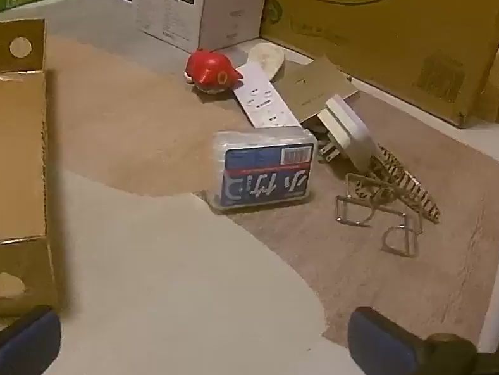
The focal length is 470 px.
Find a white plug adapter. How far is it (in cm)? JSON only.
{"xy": [348, 130], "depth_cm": 38.8}
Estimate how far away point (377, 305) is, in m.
0.310
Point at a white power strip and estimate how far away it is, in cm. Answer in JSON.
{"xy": [264, 97], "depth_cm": 46.9}
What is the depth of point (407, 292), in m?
0.321
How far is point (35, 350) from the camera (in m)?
0.113
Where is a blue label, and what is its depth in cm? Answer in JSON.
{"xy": [264, 169], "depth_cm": 35.1}
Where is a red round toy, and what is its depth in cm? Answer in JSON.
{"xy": [211, 68], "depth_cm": 48.0}
